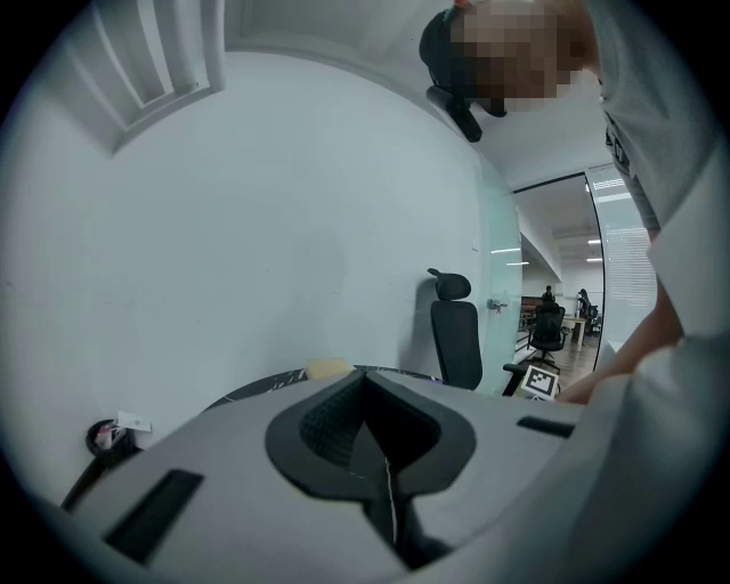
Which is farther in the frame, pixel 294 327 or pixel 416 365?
pixel 416 365

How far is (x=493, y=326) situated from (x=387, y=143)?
152.0cm

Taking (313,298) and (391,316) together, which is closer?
(313,298)

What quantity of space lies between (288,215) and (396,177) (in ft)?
2.06

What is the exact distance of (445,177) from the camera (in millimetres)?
1042

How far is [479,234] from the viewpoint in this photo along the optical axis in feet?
3.97

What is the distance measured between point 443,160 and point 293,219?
46.21 inches

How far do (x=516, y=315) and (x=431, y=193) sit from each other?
150.9cm

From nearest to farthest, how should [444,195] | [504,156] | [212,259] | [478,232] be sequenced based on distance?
[212,259] < [444,195] < [478,232] < [504,156]

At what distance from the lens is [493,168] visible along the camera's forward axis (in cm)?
132.5

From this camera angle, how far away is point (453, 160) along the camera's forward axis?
1097 millimetres

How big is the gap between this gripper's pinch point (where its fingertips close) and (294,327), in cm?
62.3

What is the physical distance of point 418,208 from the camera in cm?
92.2

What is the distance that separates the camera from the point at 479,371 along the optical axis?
0.86 m

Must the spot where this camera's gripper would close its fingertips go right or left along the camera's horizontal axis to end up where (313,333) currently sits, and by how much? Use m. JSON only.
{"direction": "left", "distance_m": 0.222}

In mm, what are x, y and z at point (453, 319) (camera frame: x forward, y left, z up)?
(798, -442, -150)

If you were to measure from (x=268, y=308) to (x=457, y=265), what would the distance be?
3.711ft

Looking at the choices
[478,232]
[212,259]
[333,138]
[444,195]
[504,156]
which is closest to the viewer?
[212,259]

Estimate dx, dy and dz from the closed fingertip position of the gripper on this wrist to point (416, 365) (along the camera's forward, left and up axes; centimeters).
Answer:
(82.9, -29.7, -39.1)

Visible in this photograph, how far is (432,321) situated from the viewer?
0.68m

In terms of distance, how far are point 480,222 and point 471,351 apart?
1036mm

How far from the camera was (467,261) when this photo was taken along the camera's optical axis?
1127 mm

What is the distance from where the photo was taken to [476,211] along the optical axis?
120.1cm

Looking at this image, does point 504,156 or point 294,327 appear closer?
point 294,327

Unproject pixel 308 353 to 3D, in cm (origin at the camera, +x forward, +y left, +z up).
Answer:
(67.6, 23.4, -26.4)

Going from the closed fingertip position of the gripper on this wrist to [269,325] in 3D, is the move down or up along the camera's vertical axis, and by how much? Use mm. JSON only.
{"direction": "down", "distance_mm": 85}

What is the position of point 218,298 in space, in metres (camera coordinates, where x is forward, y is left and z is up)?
(0.525, 0.541, -0.031)
